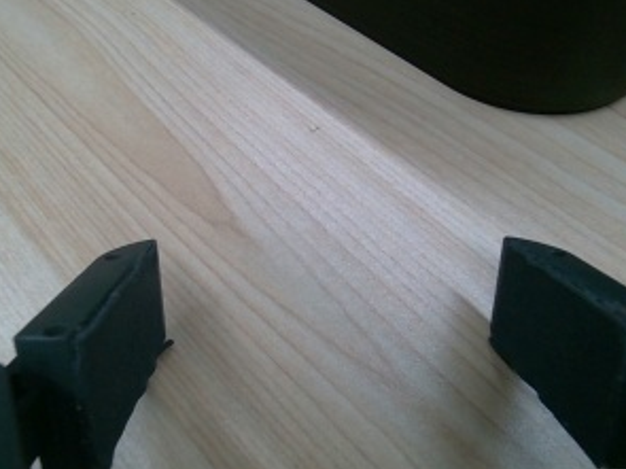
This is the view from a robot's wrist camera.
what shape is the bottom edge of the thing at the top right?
it's curved, like a rounded corner.
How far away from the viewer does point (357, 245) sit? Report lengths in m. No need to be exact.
0.12 metres
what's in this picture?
a close-up of a light wood-grain surface with two dark gripper fingers at the sides and part of a black object at the top right.
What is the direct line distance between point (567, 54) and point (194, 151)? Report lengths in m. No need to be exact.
0.10 metres
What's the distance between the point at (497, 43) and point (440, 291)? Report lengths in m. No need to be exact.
0.07 metres
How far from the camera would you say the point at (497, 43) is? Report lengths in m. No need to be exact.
0.12 metres
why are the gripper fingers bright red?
they aren't red, they're a dark, nearly black color.
